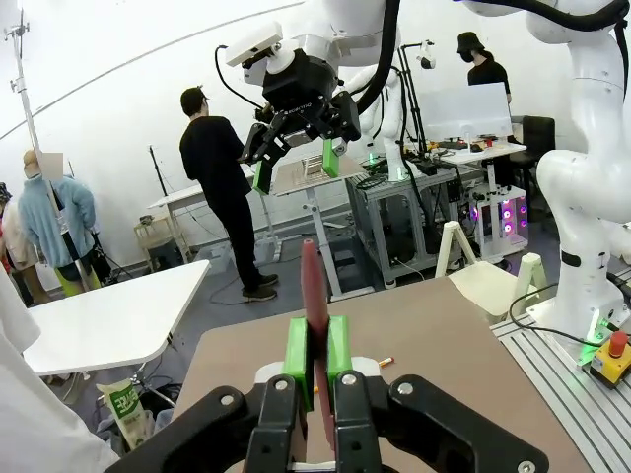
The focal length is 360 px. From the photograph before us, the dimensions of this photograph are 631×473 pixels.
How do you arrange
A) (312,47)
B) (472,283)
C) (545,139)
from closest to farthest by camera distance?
(312,47) → (472,283) → (545,139)

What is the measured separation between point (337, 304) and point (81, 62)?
14.756 ft

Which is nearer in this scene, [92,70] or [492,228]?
[492,228]

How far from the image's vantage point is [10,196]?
2646 millimetres

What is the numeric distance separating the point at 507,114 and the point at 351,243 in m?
1.44

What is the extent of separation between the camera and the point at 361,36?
434 mm

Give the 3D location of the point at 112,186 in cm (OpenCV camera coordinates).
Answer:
(-253.1, -72.5, 387.3)

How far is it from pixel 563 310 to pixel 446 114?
1.97 meters

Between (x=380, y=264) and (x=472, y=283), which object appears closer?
(x=472, y=283)

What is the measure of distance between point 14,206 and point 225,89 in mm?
2536

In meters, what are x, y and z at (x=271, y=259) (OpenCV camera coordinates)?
(-0.470, 0.143, 3.587)

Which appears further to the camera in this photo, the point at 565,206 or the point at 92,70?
the point at 92,70

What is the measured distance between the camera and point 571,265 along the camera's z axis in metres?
0.59

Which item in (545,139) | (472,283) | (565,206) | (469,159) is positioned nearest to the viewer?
(565,206)

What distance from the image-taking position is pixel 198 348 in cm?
76.5

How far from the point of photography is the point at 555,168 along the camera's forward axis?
578 mm

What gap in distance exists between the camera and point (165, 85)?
3.52m

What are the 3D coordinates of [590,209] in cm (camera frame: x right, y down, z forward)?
(49.7, -6.6, 52.0)

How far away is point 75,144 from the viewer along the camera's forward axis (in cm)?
362.4

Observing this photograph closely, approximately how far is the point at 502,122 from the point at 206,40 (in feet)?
10.35

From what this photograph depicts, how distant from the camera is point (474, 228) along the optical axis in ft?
8.20

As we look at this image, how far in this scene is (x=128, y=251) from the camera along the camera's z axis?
13.729 feet

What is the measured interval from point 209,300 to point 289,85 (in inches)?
114.85
